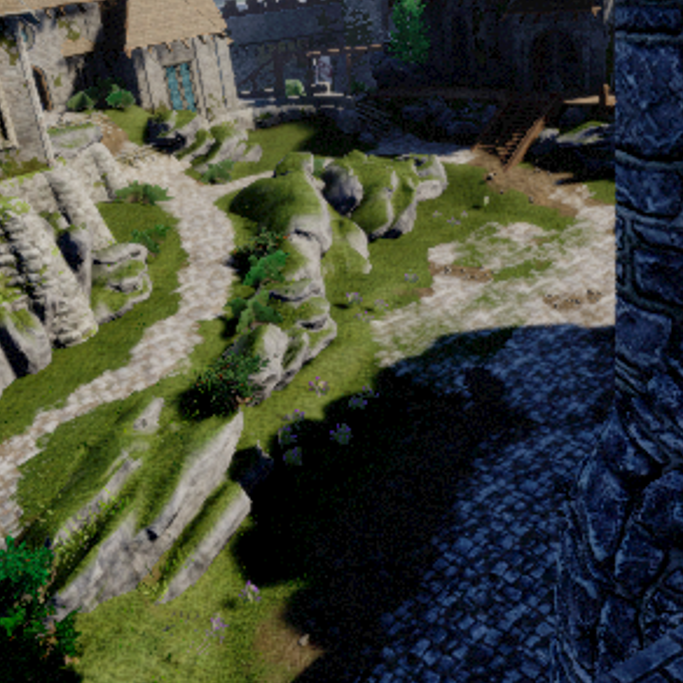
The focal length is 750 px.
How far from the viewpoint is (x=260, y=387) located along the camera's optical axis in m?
22.2

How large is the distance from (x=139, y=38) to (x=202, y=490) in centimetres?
3397

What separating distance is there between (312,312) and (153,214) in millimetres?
12696

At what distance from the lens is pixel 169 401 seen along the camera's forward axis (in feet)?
73.0

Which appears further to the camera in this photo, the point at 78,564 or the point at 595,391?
the point at 595,391

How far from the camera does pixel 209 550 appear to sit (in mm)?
18435

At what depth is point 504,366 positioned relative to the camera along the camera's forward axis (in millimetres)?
25220

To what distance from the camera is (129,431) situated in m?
20.3

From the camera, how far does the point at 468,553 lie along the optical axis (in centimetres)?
1866

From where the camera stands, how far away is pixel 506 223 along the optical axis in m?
36.5

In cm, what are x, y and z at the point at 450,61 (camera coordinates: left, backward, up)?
(-793, -5234, 2051)

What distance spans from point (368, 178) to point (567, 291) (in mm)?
13142

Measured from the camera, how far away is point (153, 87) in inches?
1774

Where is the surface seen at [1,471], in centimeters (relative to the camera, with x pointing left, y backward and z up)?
(885, -1994, -323)

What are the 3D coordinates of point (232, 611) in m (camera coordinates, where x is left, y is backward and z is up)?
(2.47, -17.91, -5.95)

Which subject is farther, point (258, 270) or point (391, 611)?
point (258, 270)

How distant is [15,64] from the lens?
25.7 metres

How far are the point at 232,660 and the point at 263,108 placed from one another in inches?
1656

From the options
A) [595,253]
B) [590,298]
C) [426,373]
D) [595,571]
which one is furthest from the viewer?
[595,253]

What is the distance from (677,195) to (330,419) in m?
19.4

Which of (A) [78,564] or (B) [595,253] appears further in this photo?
(B) [595,253]

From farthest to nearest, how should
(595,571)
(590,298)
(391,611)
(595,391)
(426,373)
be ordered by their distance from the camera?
(590,298), (426,373), (595,391), (391,611), (595,571)

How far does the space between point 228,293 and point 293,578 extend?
484 inches
